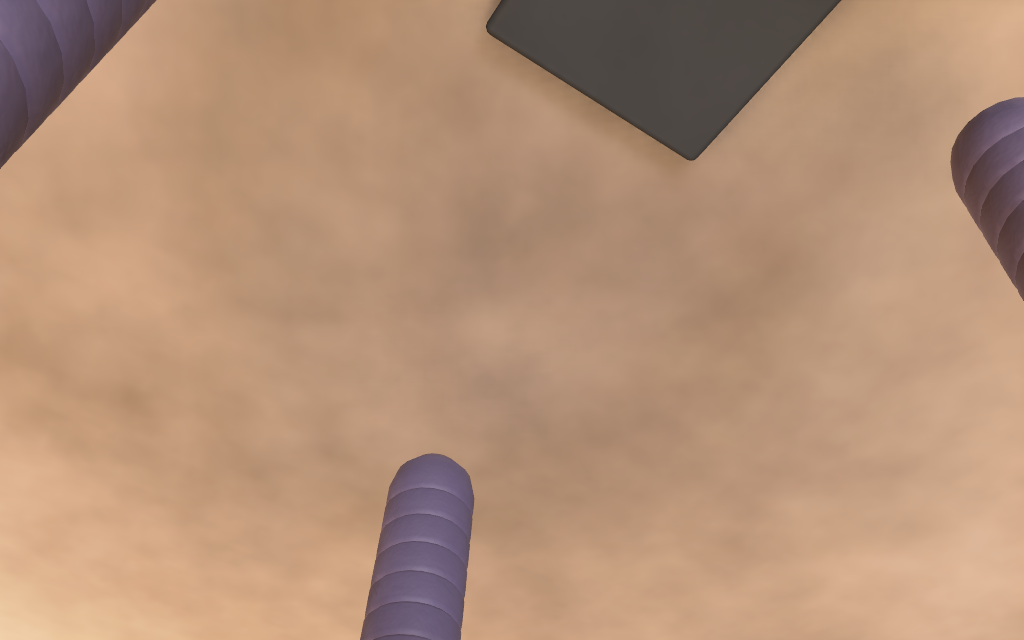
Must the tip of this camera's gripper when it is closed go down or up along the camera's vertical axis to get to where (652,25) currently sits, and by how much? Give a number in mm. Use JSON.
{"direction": "up", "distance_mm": 29}

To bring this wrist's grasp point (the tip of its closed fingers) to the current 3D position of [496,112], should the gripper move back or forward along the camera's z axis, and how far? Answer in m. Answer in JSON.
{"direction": "forward", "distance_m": 0.022}

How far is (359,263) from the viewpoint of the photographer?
186 millimetres

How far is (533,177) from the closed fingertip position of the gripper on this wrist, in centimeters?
3.2

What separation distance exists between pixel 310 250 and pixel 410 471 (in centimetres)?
5.1

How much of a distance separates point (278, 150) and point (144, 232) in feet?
0.122

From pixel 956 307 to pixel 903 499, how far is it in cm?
6.5

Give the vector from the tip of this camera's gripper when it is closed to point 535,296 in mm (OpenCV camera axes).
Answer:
(0, 13, 50)

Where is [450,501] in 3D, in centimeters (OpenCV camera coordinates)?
(-1.1, 3.4, 16.6)

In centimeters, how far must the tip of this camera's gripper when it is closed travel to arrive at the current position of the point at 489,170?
3.3

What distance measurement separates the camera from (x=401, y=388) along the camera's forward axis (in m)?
0.210

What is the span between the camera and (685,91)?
0.499 ft

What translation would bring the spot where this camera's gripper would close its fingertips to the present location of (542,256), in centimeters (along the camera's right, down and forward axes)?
(0.2, 0.5, 4.3)

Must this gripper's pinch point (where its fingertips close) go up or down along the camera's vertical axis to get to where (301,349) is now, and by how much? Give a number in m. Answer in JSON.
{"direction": "down", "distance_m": 0.025}

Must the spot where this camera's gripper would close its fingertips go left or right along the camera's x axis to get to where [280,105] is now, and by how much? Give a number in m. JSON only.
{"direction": "left", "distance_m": 0.047}

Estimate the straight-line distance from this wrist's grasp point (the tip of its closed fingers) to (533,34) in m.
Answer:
0.030

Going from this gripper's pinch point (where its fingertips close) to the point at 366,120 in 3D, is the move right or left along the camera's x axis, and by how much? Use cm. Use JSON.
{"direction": "left", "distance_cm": 3.2}

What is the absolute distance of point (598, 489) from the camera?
0.232 metres

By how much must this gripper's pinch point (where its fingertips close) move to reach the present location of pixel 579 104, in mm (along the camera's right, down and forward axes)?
(7, -20, 20)

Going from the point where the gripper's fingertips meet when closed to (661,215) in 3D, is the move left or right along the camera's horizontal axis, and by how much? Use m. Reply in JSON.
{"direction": "right", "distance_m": 0.025}
